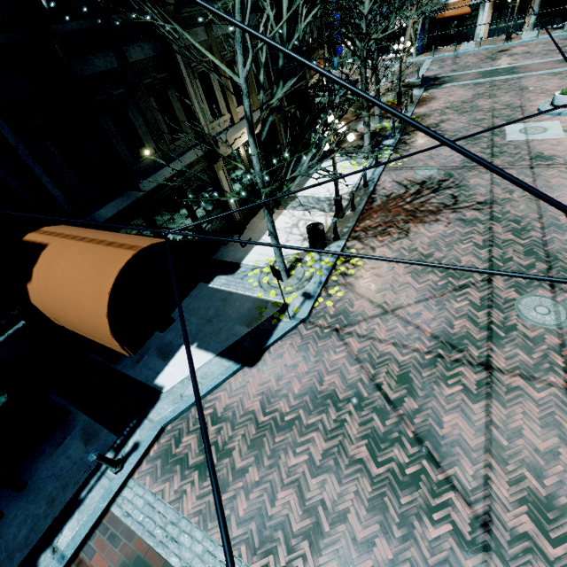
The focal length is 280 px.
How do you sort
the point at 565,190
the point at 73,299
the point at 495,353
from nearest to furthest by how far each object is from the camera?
the point at 73,299, the point at 495,353, the point at 565,190

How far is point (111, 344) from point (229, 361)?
356cm

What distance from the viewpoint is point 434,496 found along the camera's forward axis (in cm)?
482

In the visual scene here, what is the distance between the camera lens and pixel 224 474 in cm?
575

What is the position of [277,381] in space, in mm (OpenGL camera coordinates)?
(-142, -2408, -6973)

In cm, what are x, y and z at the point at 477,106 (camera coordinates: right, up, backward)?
(1160, 1059, -1698)

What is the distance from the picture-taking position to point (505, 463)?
4.93 meters

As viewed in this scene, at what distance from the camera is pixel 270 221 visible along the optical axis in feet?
25.9

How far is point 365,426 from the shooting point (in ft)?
19.1

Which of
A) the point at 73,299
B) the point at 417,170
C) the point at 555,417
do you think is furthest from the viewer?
the point at 417,170

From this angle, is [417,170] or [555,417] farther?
[417,170]

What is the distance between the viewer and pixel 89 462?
21.0 feet

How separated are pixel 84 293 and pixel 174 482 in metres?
4.36

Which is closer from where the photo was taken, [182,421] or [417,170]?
[182,421]

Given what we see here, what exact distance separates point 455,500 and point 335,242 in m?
7.59

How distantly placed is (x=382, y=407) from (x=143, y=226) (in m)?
8.09

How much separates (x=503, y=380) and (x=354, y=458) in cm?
350

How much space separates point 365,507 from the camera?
16.1ft

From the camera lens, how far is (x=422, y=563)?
4.30 m

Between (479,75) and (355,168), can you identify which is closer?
(355,168)

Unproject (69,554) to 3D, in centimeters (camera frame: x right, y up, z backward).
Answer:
(-394, -499, -522)

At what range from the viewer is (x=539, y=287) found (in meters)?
7.27

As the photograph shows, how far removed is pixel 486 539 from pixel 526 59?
103 feet
